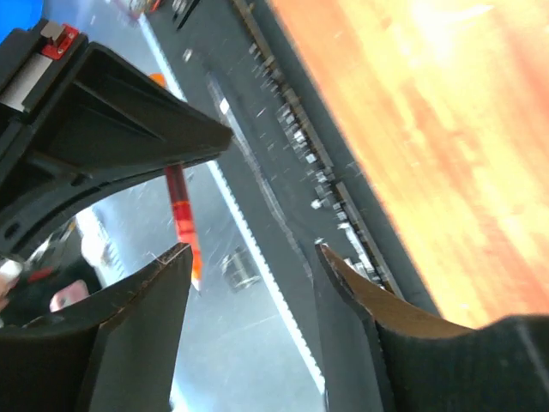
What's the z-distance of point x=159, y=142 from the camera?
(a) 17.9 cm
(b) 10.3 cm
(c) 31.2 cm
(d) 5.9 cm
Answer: (a)
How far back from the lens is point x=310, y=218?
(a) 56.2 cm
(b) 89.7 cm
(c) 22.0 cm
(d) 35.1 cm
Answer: (d)
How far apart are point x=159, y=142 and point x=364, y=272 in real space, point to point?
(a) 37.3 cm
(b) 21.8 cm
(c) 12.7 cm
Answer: (b)
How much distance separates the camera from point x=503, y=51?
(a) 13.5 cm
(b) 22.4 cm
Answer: (b)
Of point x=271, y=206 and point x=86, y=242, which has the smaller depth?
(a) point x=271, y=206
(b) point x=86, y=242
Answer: (a)
